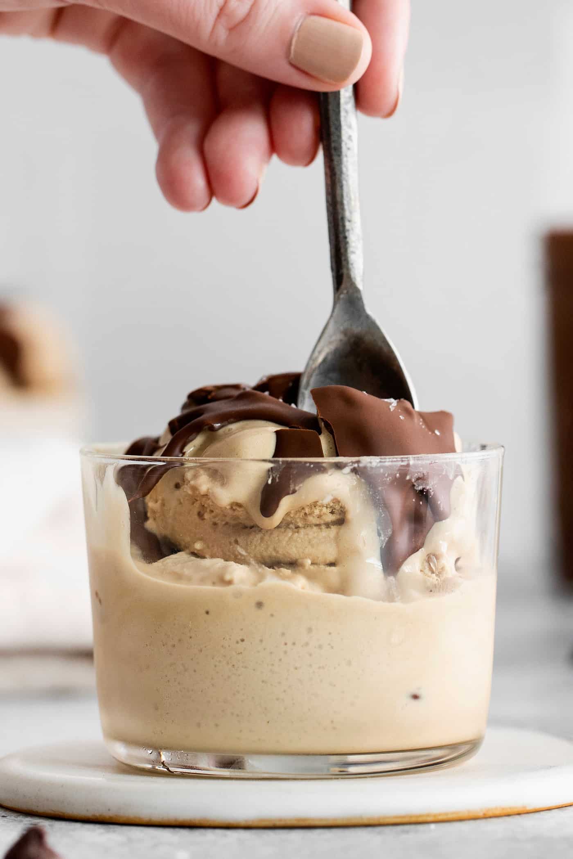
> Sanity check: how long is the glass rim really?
I make the glass rim about 8.1 cm.
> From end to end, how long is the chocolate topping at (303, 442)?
around 6.2 cm
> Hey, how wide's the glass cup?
7.6 cm, roughly.
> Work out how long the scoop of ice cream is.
around 6.3 cm
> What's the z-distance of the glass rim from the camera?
Its depth is about 29.5 cm.
